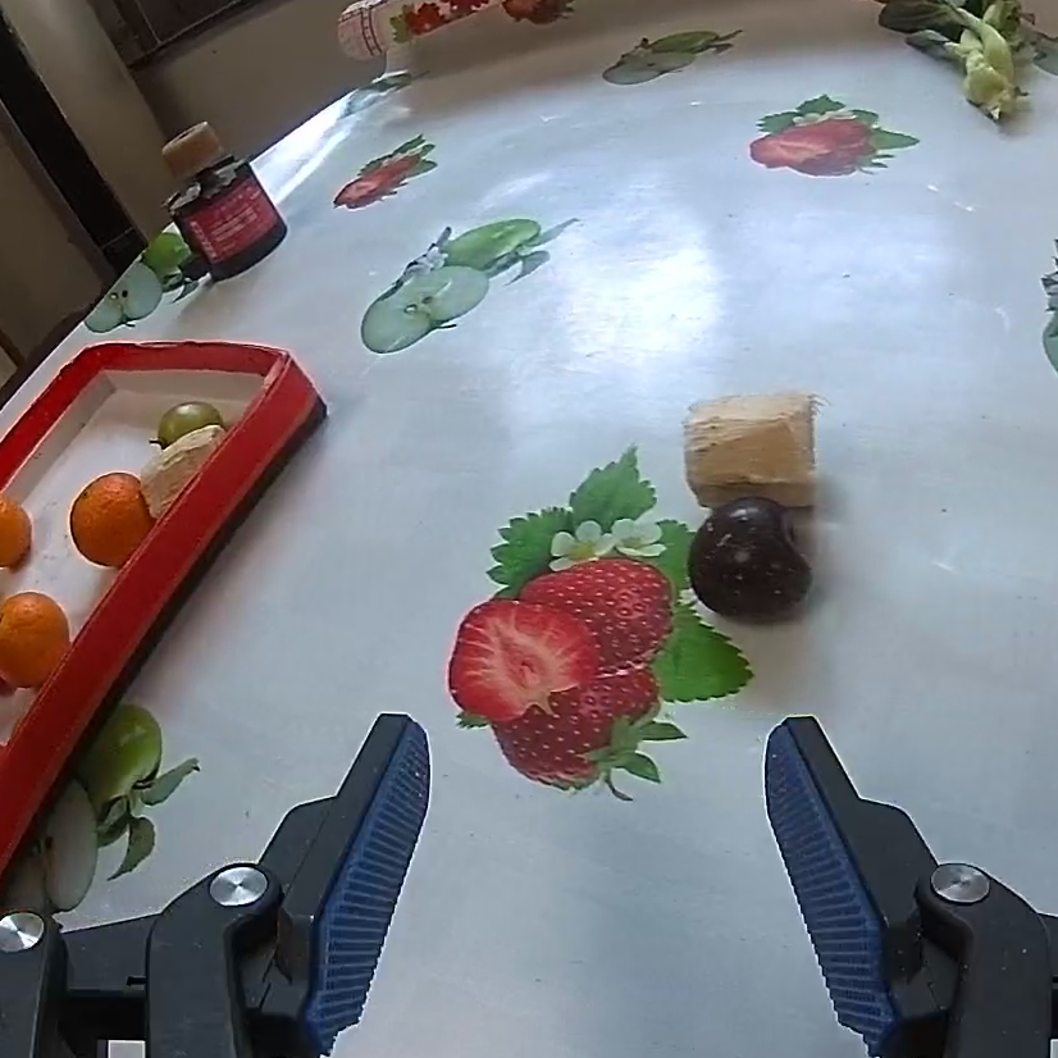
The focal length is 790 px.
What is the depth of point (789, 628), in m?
0.17
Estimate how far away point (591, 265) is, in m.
0.29
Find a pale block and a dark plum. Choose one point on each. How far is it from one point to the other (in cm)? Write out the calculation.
Pale block: pixel (752, 450), depth ≈ 17.8 cm
Dark plum: pixel (748, 561), depth ≈ 16.6 cm
Difference across the image ≈ 2.5 cm
Depth difference = 17.8 − 16.6 = 1.2 cm
Straight-line distance = √(difference across the image² + depth difference²) = √(2.5² + 1.2²) = 2.8 cm
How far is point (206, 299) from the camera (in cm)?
41.7
